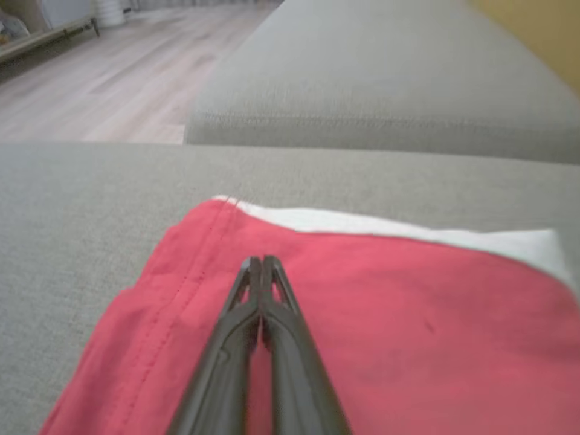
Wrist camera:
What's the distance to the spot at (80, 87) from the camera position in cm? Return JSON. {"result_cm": 150}
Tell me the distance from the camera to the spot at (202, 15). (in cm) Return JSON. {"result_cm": 262}
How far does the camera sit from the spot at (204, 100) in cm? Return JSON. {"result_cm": 44}
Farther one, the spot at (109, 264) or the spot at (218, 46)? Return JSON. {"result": "spot at (218, 46)"}
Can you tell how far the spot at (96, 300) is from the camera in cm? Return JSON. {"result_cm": 14}
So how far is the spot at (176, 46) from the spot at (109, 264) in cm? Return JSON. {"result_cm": 222}
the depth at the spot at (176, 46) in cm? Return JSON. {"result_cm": 195}
